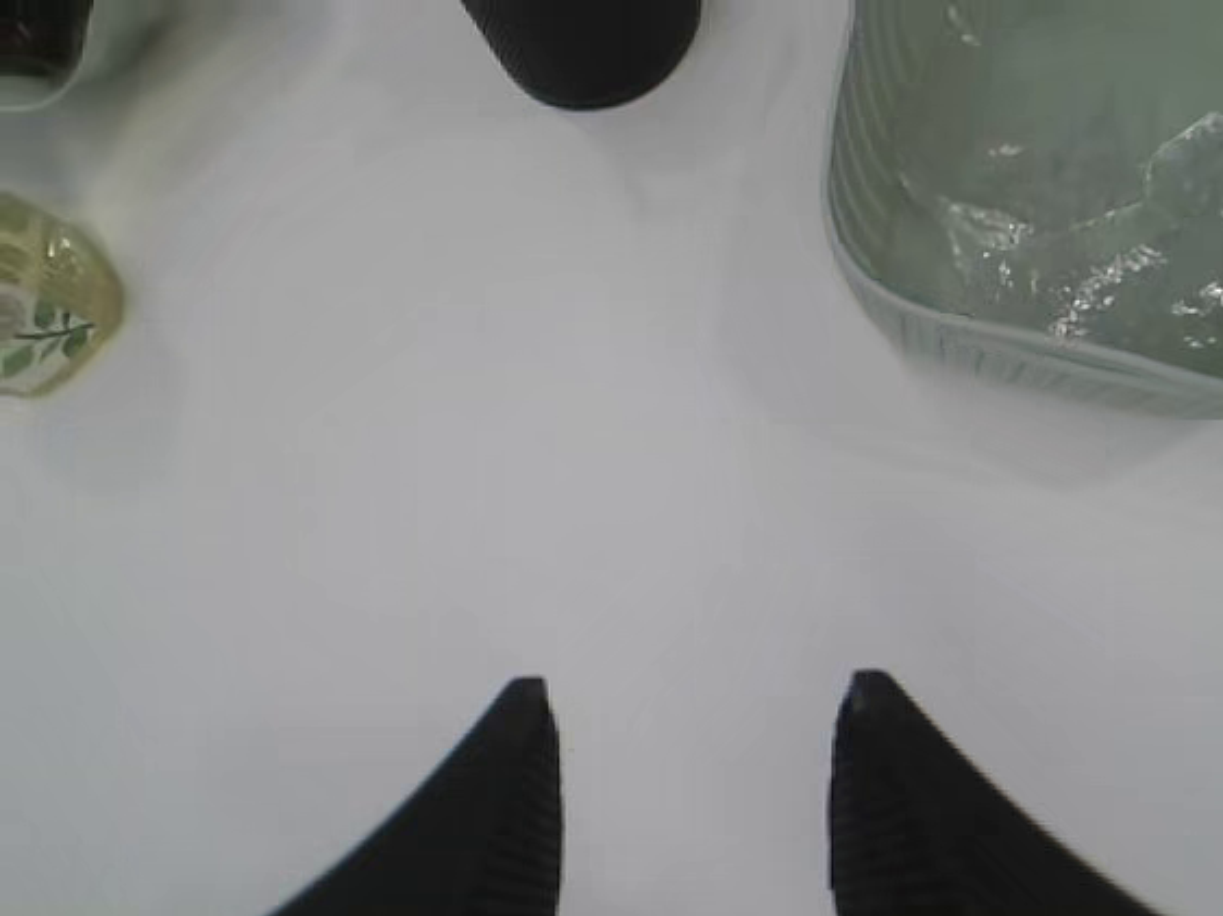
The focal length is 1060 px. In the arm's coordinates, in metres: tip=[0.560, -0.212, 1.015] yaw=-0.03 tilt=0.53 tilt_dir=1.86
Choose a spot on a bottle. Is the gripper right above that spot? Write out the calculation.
Bottle: at (42, 296)
Spot straight below the gripper: (803, 613)
Error right in the image ≈ -0.254 m
Error up in the image ≈ 0.107 m
Image right, in the arm's axes = (cos(yaw), sin(yaw)) = (cos(-0.03), sin(-0.03)) = (1.000, -0.030)
Image up, in the arm's axes = (-sin(yaw), cos(yaw)) = (0.030, 1.000)
Move = error right × image right + error up × image up = -0.254 × (1.000, -0.030) + 0.107 × (0.030, 1.000) = (-0.251, 0.115) m
Target = tip + move = (0.560, -0.212) + (-0.251, 0.115) = (0.309, -0.097) m
Length of the move = √((-0.251)² + 0.115²) = 0.276 m
Lined up (within 0.02 m)? 0.276 ≥ 0.02, so no
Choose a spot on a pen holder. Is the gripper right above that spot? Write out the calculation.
Pen holder: at (582, 46)
Spot straight below the gripper: (803, 613)
Error right in the image ≈ -0.065 m
Error up in the image ≈ 0.179 m
Image right, in the arm's axes = (cos(yaw), sin(yaw)) = (cos(-0.03), sin(-0.03)) = (1.000, -0.030)
Image up, in the arm's axes = (-sin(yaw), cos(yaw)) = (0.030, 1.000)
Move = error right × image right + error up × image up = -0.065 × (1.000, -0.030) + 0.179 × (0.030, 1.000) = (-0.060, 0.181) m
Target = tip + move = (0.560, -0.212) + (-0.060, 0.181) = (0.500, -0.031) m
Length of the move = √((-0.060)² + 0.181²) = 0.191 m
Lined up (within 0.02 m)? 0.191 ≥ 0.02, so no
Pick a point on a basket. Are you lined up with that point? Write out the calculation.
Basket: at (873, 283)
Spot straight below the gripper: (803, 613)
Error right in the image ≈ 0.023 m
Error up in the image ≈ 0.084 m
Image right, in the arm's axes = (cos(yaw), sin(yaw)) = (cos(-0.03), sin(-0.03)) = (1.000, -0.030)
Image up, in the arm's axes = (-sin(yaw), cos(yaw)) = (0.030, 1.000)
Move = error right × image right + error up × image up = 0.023 × (1.000, -0.030) + 0.084 × (0.030, 1.000) = (0.026, 0.083) m
Target = tip + move = (0.560, -0.212) + (0.026, 0.083) = (0.586, -0.129) m
Length of the move = √(0.026² + 0.083²) = 0.087 m
Lined up (within 0.02 m)? 0.087 ≥ 0.02, so no
